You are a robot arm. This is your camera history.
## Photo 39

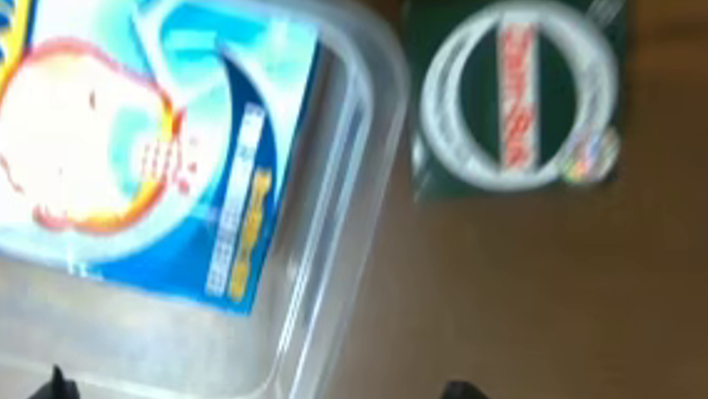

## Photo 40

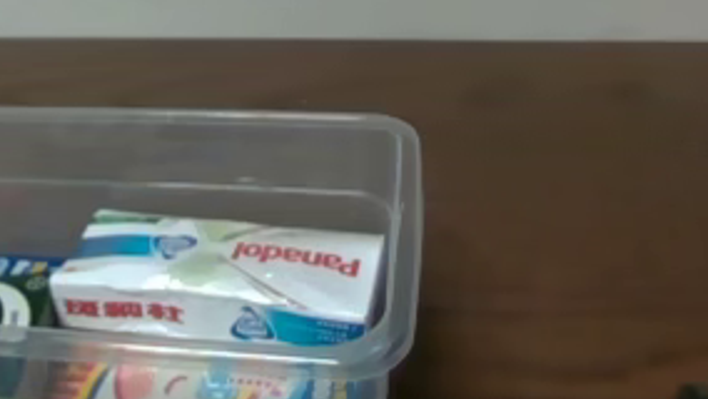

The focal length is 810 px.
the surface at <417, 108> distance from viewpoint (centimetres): 52.0
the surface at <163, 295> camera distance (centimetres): 28.6
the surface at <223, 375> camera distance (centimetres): 23.9
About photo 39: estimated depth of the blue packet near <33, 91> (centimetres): 22.9
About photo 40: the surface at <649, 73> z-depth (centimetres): 55.4
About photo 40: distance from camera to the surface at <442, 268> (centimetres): 39.1
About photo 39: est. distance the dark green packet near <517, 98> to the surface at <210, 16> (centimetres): 9.4
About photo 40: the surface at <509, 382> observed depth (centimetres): 33.4
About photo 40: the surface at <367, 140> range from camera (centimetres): 31.1
